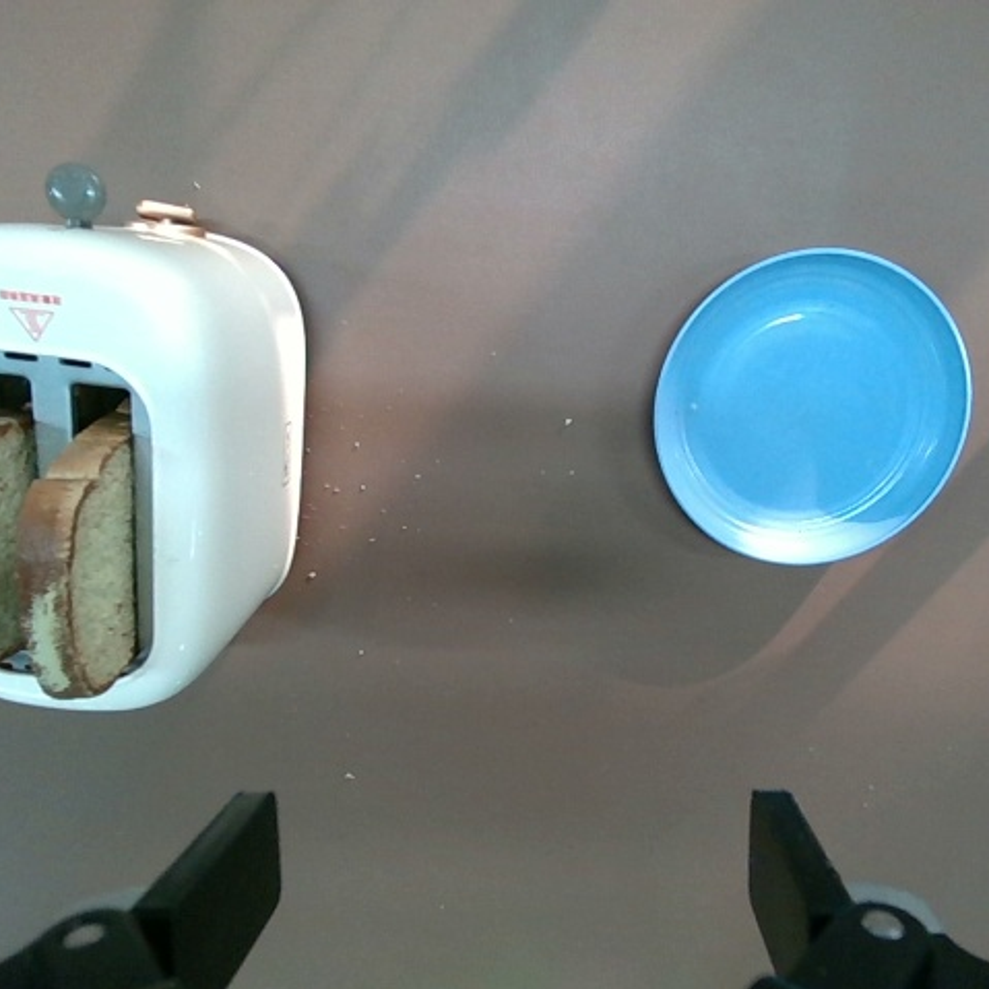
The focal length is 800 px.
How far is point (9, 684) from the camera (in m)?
0.371
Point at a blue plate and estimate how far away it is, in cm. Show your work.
Pixel: (812, 403)
Opposite edges: (655, 405), (969, 405)
Apparent span = 969 − 655 = 314 px
Physical span ≈ 19.9 cm
Depth = focal length × physical span ÷ apparent span = 800 × 19.9 ÷ 314 = 50.7 cm
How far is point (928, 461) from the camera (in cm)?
51.9
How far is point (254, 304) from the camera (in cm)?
40.2
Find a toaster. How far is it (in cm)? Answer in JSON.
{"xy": [73, 318], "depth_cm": 32.6}
